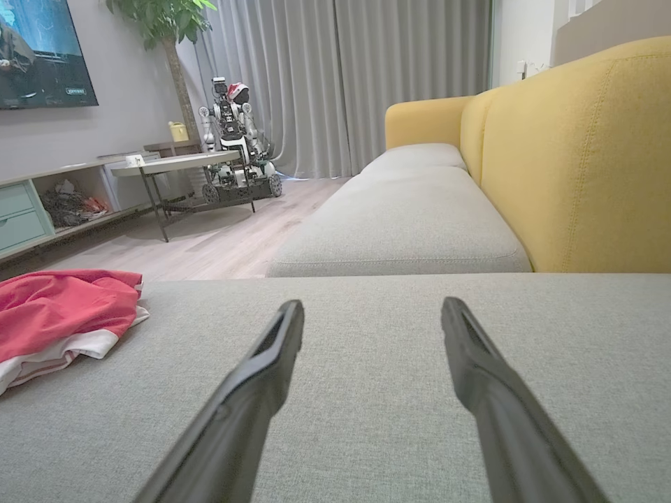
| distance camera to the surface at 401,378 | 0.29 meters |
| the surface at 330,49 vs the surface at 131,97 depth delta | 0.46 meters |
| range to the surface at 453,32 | 2.88 meters |
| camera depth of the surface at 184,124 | 3.06 meters |
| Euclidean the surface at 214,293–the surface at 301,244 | 0.27 meters |
